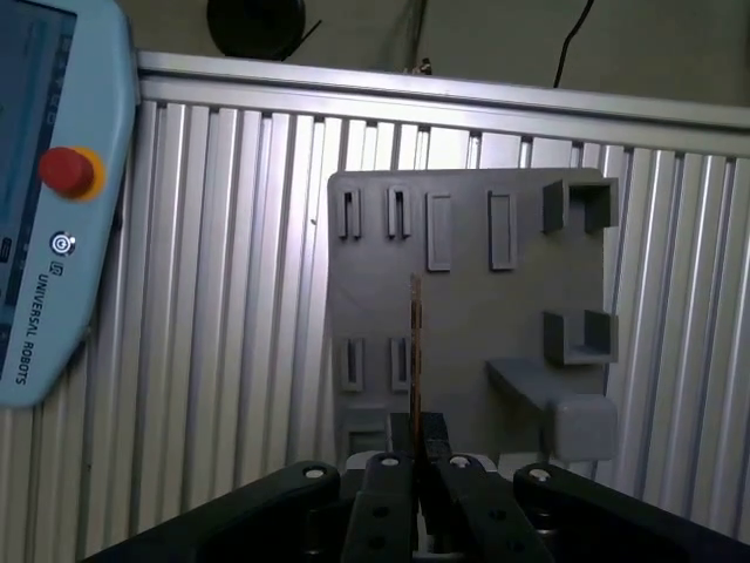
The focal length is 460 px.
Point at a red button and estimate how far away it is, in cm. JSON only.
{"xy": [66, 170], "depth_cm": 29.7}
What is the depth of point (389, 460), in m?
0.124
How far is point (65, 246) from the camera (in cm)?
31.7
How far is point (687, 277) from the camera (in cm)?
35.6
